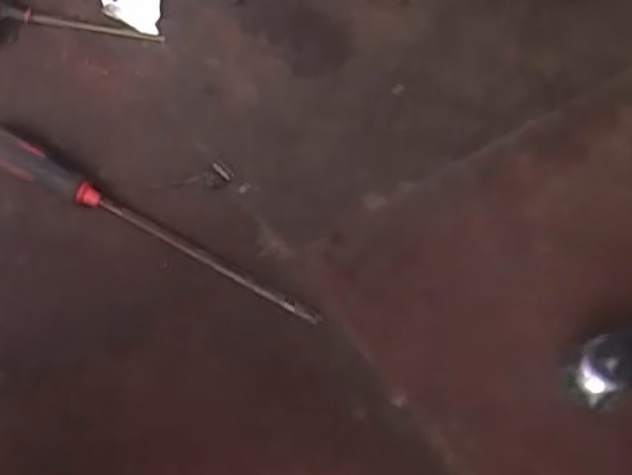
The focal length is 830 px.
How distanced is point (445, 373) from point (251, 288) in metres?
0.148

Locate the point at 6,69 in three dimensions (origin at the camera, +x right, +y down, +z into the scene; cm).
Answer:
(-27.1, -14.9, 68.9)

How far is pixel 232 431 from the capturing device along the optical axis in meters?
0.568

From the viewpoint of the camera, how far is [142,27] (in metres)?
0.775

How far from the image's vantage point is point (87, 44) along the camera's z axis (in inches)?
29.28

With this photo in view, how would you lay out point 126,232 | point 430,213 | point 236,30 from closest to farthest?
point 126,232
point 430,213
point 236,30

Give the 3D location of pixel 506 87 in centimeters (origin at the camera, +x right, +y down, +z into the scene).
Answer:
(16.1, -13.2, 77.4)

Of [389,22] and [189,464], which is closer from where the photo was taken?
[189,464]

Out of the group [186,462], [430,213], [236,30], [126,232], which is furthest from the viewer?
[236,30]

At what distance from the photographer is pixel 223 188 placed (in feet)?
2.199

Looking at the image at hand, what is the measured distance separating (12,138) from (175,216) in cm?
14.8

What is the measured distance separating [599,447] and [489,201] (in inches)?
8.11

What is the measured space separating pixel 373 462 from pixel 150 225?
0.237 metres

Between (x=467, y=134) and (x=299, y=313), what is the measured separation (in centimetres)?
23.8

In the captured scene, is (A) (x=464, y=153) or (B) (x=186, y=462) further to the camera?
(A) (x=464, y=153)

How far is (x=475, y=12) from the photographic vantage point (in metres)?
0.826

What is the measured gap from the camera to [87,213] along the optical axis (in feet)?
2.026

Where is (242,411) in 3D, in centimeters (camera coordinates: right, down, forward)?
(-5.2, 12.0, 57.7)

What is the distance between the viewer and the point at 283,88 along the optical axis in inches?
28.85

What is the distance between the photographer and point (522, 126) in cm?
75.8

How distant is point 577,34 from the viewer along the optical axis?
0.808 meters

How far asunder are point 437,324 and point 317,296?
3.46 inches

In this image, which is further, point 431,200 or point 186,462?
point 431,200
